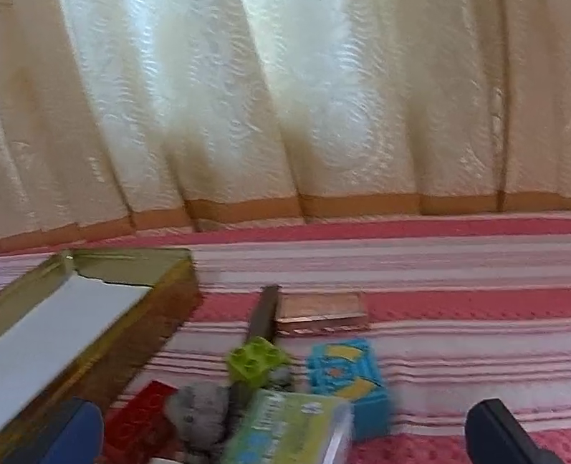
Range to the spot at <116, 326>?
[A] 30 cm
[B] 19 cm
A
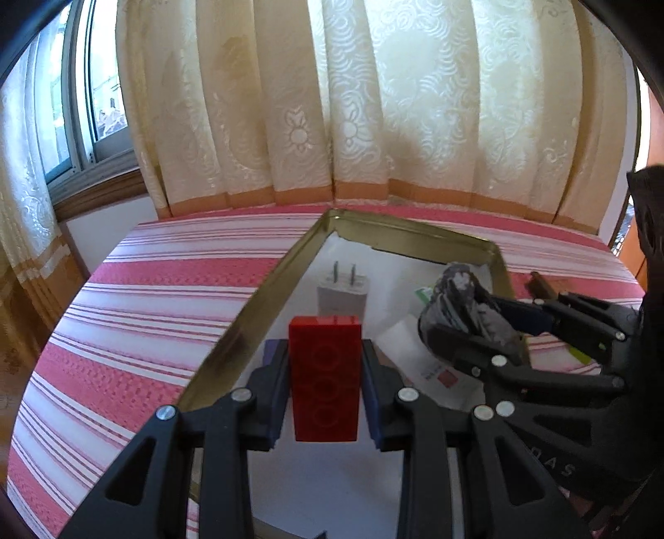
Range to the spot at <395, 348>?
[A] 16 cm
[B] 10 cm
A
